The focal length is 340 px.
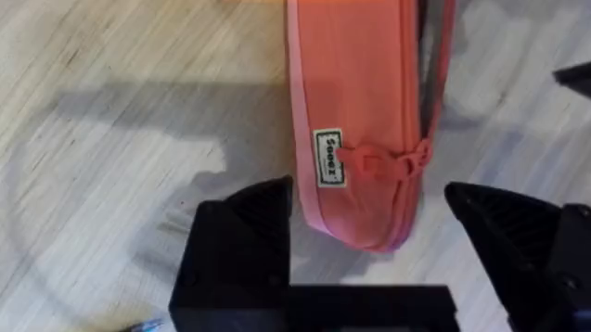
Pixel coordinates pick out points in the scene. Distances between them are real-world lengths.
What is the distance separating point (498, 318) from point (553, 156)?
0.157 meters

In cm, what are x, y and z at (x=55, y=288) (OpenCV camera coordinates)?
(-15.1, 7.7, 21.0)

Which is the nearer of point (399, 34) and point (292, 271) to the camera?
point (399, 34)

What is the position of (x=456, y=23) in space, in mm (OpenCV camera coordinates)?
(131, -116, 277)

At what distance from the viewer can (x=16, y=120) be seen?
0.655 ft

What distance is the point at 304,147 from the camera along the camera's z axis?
0.224 metres

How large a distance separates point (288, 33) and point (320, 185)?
0.364ft

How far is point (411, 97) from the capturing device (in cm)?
16.1

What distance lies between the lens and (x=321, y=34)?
7.84 inches

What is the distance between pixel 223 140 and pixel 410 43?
0.434ft

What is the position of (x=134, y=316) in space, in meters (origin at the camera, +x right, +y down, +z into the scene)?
(-0.107, 0.100, 0.223)

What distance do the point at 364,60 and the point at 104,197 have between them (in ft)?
0.585

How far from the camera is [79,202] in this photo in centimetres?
21.1

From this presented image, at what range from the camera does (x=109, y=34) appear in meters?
0.210

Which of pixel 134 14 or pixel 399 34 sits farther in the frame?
pixel 134 14

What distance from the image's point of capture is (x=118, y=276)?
0.719 ft

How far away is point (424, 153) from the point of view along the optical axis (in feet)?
0.565

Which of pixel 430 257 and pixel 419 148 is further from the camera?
pixel 430 257

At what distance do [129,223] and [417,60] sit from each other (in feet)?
0.644

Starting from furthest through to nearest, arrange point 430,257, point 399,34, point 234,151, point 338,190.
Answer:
point 430,257, point 234,151, point 338,190, point 399,34

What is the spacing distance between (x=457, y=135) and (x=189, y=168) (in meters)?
0.216

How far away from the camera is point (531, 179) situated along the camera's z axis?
1.010 ft

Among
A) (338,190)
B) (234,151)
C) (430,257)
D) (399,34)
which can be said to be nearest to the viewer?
(399,34)
